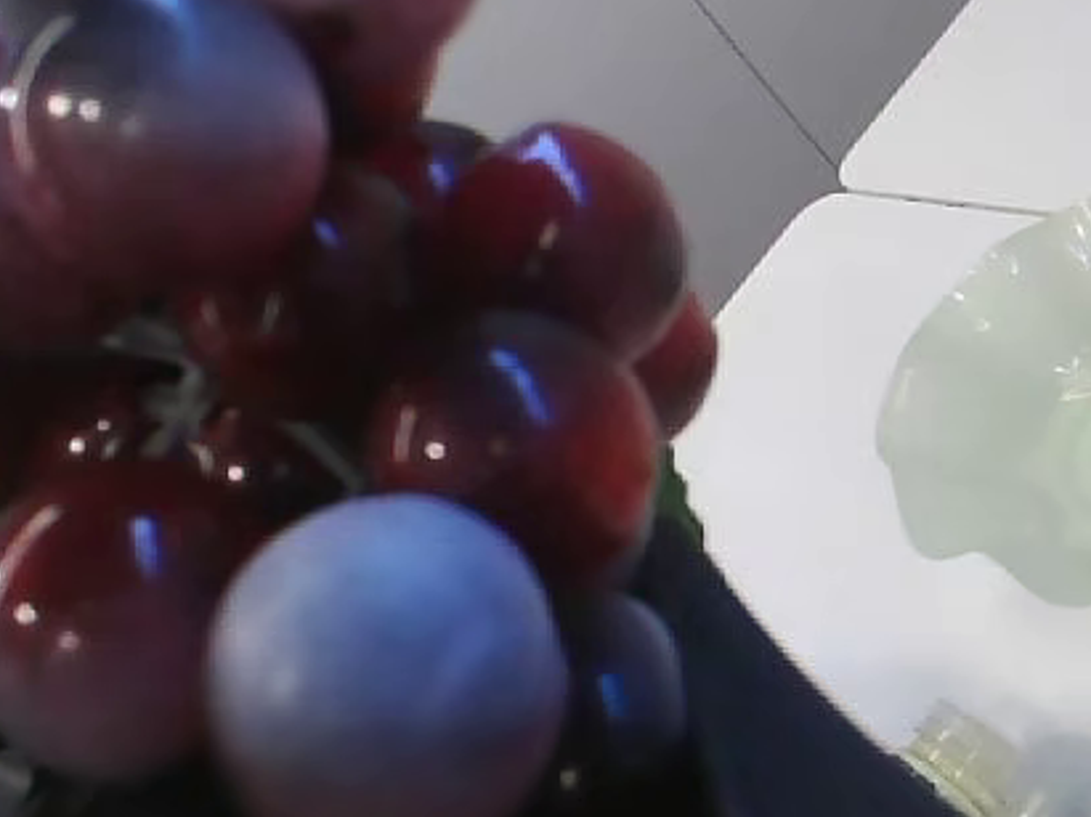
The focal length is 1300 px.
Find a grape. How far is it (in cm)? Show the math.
Location: (386, 640)
Opposite edges: (211, 685), (566, 685)
Span in pixels = 566 - 211 = 355 px
Real span ≈ 1.9 cm
Distance from the camera = focal length * real span / span in pixels = 1300 * 1.9 / 355 = 7.0 cm
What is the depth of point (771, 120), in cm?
133.5
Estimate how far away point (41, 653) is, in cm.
7.3
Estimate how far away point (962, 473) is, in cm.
59.6
